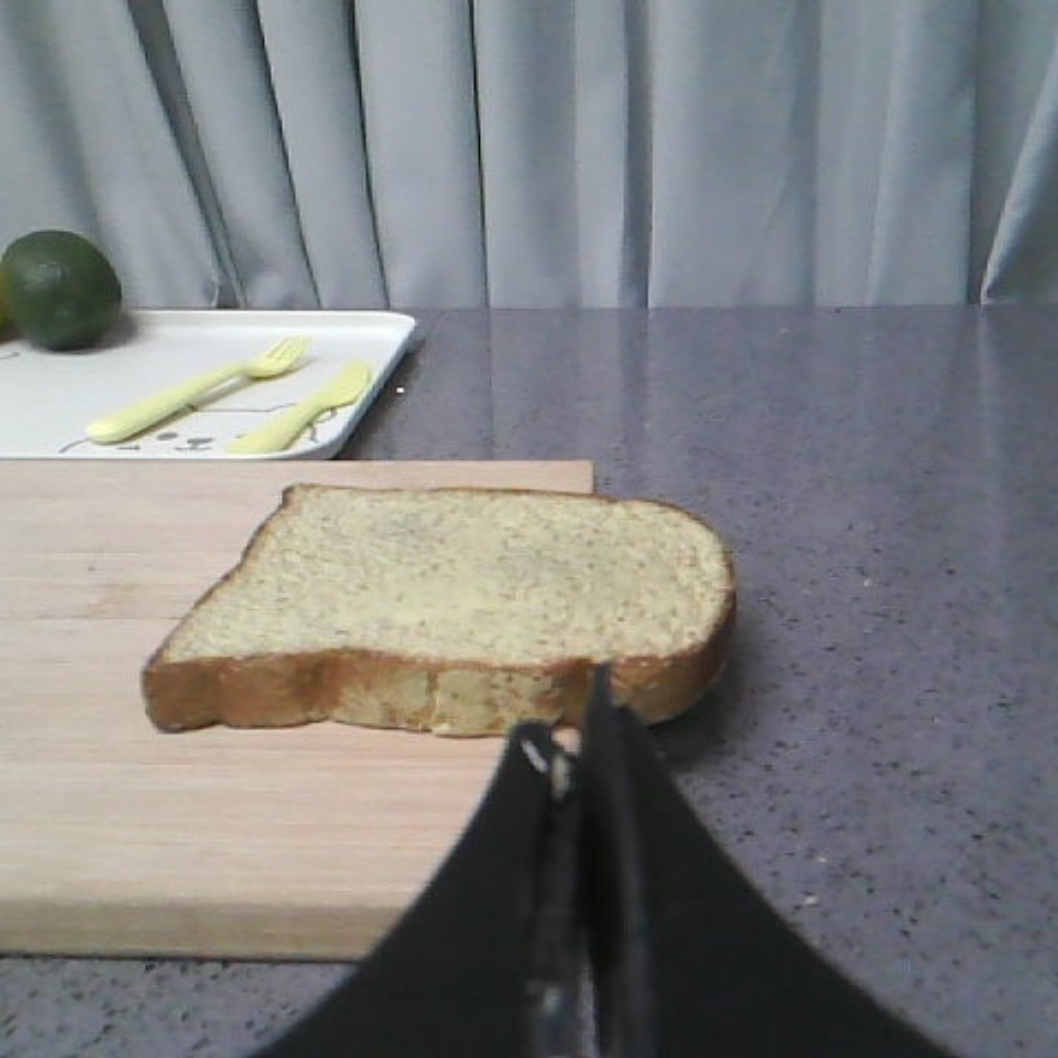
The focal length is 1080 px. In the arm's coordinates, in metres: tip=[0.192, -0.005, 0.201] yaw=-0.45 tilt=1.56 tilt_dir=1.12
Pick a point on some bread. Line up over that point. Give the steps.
Bread: at (448, 611)
Spot straight below the gripper: below the picture
Offset right in the picture ≈ -0.035 m
Offset up in the picture ≈ 0.154 m
Picture right, in the arm's axes = (cos(yaw), sin(yaw)) = (cos(-0.45), sin(-0.45)) = (0.900, -0.435)
Picture up, in the arm's axes = (-sin(yaw), cos(yaw)) = (0.435, 0.900)
Move = offset right * picture right + offset up * picture up = -0.035 * (0.900, -0.435) + 0.154 * (0.435, 0.900) = (0.035, 0.154) m
New position = tip + move = (0.192, -0.005) + (0.035, 0.154) = (0.227, 0.149) m
Length of the move = sqrt(0.035^2 + 0.154^2) = 0.158 m
Lined up before moving (within 0.02 m)? 0.158 >= 0.02, so no
